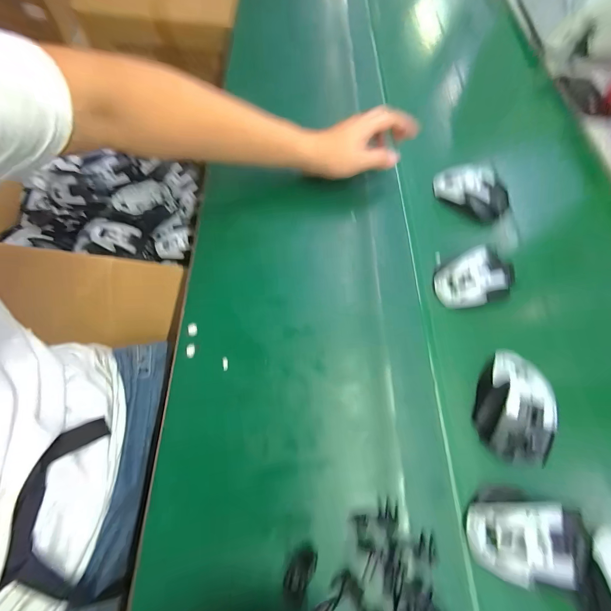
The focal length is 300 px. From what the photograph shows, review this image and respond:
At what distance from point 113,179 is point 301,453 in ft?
2.165

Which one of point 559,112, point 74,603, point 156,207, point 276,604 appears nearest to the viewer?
point 276,604

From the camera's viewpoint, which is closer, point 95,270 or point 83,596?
point 83,596

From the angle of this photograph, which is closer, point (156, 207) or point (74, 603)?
point (74, 603)

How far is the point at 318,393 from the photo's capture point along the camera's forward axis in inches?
13.03

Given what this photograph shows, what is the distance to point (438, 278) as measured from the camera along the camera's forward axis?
0.395 meters

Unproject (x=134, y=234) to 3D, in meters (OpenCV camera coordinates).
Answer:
(-0.354, -0.146, 0.614)

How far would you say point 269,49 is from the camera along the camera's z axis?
1170 millimetres

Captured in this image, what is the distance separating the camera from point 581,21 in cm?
57.6

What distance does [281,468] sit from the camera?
0.977 feet

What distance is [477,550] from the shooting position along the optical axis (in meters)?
0.277

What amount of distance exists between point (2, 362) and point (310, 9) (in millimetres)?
1288

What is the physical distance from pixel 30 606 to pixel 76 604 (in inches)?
1.58

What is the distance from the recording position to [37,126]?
22.4 centimetres

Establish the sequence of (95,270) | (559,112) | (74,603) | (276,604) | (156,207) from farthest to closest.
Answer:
(559,112) > (156,207) > (95,270) > (74,603) > (276,604)

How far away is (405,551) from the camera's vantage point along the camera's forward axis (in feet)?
0.895

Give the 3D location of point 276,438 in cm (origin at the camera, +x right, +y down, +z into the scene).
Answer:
(-3.1, 13.9, 31.1)

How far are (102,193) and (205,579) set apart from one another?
2.226ft

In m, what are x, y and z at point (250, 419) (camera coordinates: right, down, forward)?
(-0.059, 0.123, 0.319)

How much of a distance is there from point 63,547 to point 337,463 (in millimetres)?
272

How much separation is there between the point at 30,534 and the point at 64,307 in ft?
1.040

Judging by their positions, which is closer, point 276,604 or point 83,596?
point 276,604

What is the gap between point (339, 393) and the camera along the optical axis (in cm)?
33.1
